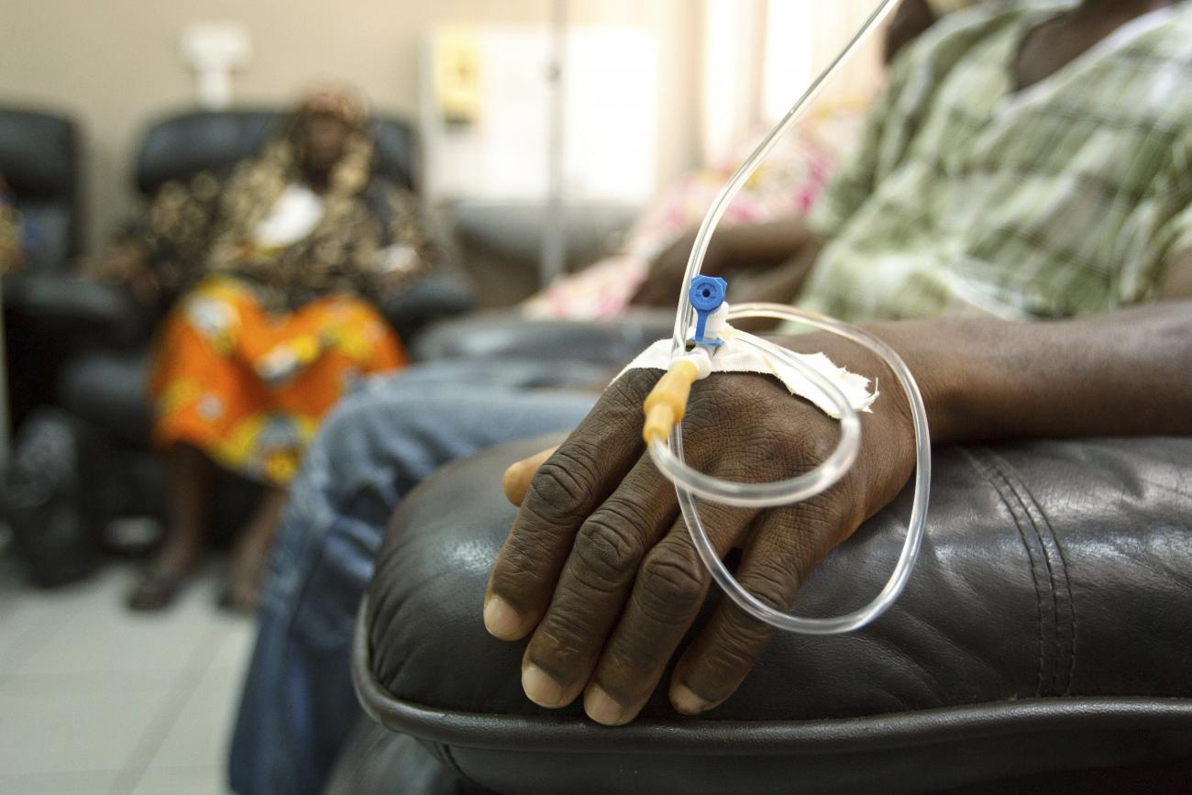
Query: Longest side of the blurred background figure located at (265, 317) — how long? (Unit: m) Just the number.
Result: 1.25
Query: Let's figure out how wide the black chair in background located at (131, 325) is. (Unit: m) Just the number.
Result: 0.96
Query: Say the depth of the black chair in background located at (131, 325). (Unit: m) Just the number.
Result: 2.14
